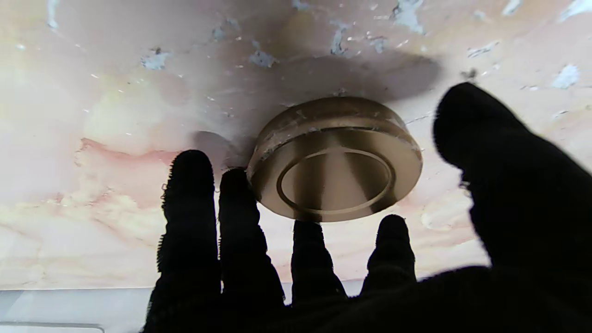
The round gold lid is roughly 7.2 centimetres across.
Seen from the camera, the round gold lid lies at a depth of 10.7 centimetres.
